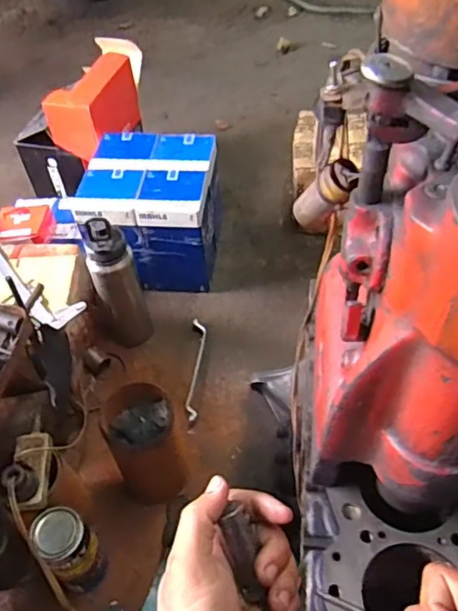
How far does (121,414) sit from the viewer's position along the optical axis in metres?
0.806

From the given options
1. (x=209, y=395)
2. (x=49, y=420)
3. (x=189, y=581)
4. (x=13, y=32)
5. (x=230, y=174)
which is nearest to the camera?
(x=189, y=581)

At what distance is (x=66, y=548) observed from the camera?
693 millimetres

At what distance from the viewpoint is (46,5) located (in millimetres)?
2077

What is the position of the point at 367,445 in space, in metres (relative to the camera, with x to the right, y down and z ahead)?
(0.120, 0.121, 0.479)

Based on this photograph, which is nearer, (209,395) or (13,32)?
(209,395)

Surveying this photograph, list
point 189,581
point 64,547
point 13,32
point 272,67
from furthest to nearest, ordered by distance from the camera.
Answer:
point 13,32
point 272,67
point 64,547
point 189,581

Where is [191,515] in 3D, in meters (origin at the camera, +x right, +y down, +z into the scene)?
(-0.022, 0.123, 0.320)

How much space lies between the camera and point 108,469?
0.914 meters

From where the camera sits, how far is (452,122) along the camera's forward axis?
301 mm

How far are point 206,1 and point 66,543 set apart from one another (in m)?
1.957

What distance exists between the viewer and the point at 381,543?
523 mm

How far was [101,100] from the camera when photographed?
113.8 cm

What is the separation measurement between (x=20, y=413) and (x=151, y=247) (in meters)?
0.386

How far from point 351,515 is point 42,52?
6.114 ft

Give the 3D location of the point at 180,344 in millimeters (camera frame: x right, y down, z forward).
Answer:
(-92, 75, 1053)

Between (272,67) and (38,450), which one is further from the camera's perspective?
(272,67)

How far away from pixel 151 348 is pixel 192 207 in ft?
0.899

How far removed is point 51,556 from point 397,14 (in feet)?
2.246

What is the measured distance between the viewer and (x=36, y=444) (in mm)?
737

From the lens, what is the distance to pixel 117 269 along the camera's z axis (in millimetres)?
939

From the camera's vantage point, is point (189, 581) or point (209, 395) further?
point (209, 395)

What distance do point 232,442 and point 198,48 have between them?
1395mm
